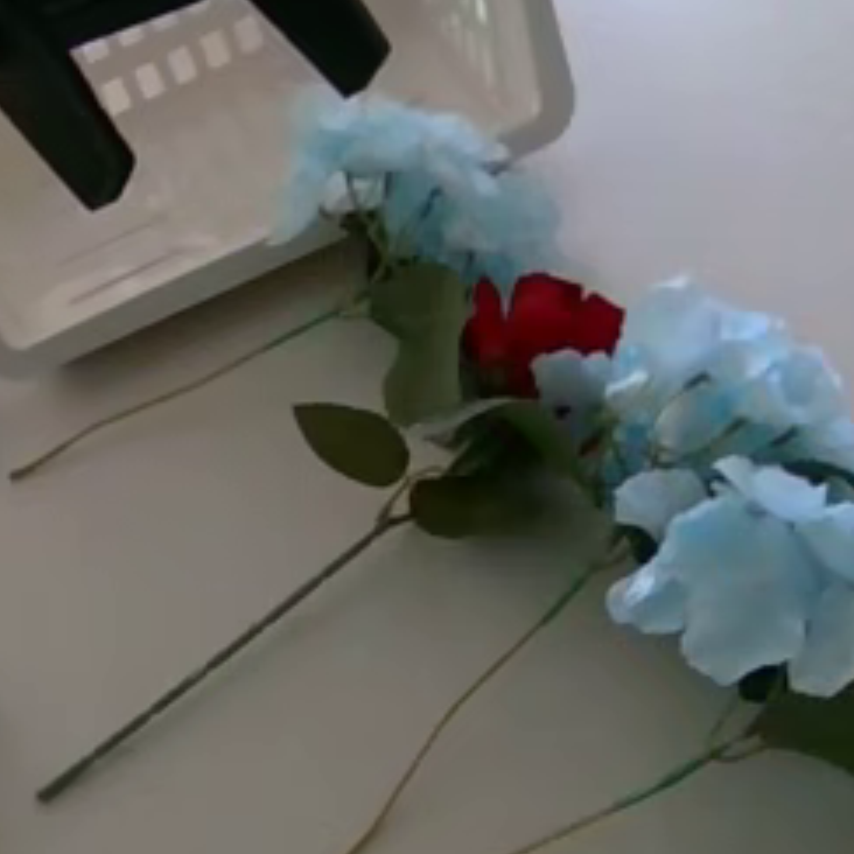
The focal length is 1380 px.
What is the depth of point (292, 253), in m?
0.783
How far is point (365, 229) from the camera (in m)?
0.739
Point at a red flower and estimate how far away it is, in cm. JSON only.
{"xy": [505, 348], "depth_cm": 60.7}
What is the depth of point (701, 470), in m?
0.490
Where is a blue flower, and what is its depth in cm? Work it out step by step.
Position in the image: (736, 579)
Opposite edges: (809, 690), (832, 499)
Size in the image = sqrt((832 - 809)^2 + (690 - 499)^2) = 192 px
Real size: about 6.0 cm
Depth = focal length * real size / size in the image = 1380 * 6.0 / 192 = 43.1 cm
